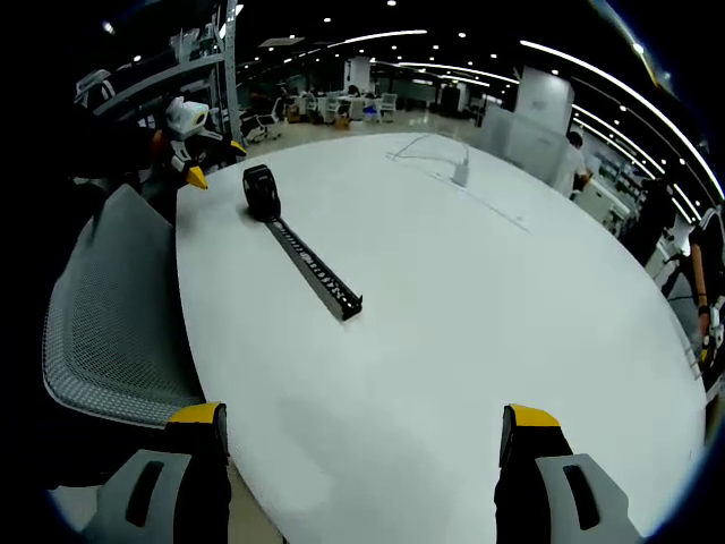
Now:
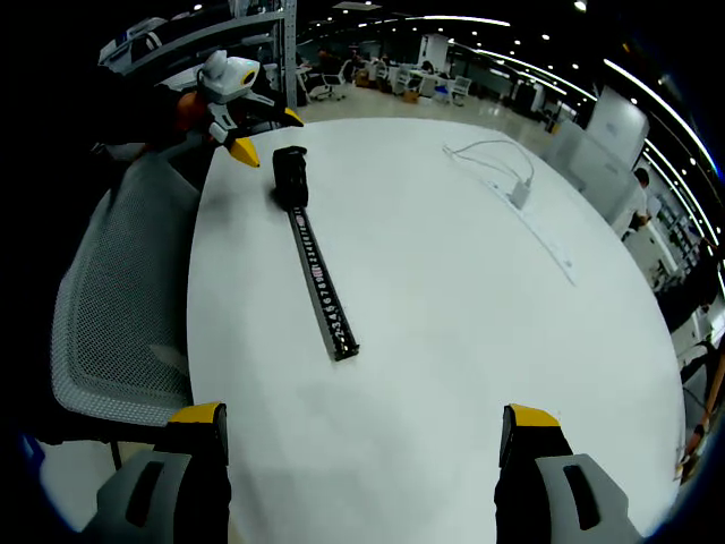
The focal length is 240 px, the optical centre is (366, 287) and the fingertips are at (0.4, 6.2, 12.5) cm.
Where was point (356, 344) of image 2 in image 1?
[358, 298]
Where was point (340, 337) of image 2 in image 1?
[342, 298]
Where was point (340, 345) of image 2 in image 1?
[344, 303]
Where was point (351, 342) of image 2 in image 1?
[353, 298]
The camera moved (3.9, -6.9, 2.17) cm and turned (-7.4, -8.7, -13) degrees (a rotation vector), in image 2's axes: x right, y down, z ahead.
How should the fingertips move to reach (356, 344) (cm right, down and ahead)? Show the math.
In image 1: (358, 298)
Lens distortion: small
Without the rotation = (358, 298) rotated by (7.4, 8.7, 13) degrees = (396, 269)
Disparity in y = 269 − 344 = -75 px
Pixels from centre = 269 − 287 = -18 px
Depth = (focal length × move down − pixels from centre × move ahead) ÷ disparity = (240 × (-6.9) − (-18) × 2.17) ÷ (-75) = (-1656 − (-39.06)) ÷ (-75) = -1616.94 ÷ (-75) = 21.6 cm
Right of the camera = (x − centre x) × depth ÷ focal length = (356 − 366) × 21.6 ÷ 240 = -0.9 cm
Down from the camera = (y − centre y) × depth ÷ focal length = (344 − 287) × 21.6 ÷ 240 = 5.1 cm
Offset = (right, down, depth) − fingertips = (-0.9, 5.1, 21.6) − (0.4, 6.2, 12.5) = (-1.3, -1.1, 9.1) cm
Would closing now pinch that exact spot? no
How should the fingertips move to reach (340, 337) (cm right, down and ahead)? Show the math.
In image 1: (342, 298)
Lens distortion: small
Without the rotation = (342, 298) rotated by (7.4, 8.7, 13) degrees = (380, 266)
Disparity in y = 266 − 337 = -71 px
Pixels from centre = 266 − 287 = -21 px
Depth = (focal length × move down − pixels from centre × move ahead) ÷ disparity = (240 × (-6.9) − (-21) × 2.17) ÷ (-71) = (-1656 − (-45.57)) ÷ (-71) = -1610.43 ÷ (-71) = 22.7 cm
Right of the camera = (x − centre x) × depth ÷ focal length = (340 − 366) × 22.7 ÷ 240 = -2.5 cm
Down from the camera = (y − centre y) × depth ÷ focal length = (337 − 287) × 22.7 ÷ 240 = 4.7 cm
Offset = (right, down, depth) − fingertips = (-2.5, 4.7, 22.7) − (0.4, 6.2, 12.5) = (-2.9, -1.5, 10.2) cm
Would closing now pinch that exact spot? no
